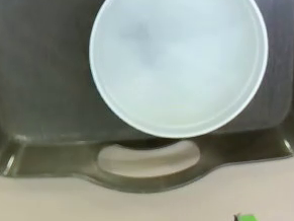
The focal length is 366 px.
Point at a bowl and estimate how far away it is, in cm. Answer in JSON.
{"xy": [179, 49], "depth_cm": 27.3}
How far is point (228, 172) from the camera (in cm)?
33.1
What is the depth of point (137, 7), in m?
0.26
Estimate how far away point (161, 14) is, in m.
0.26
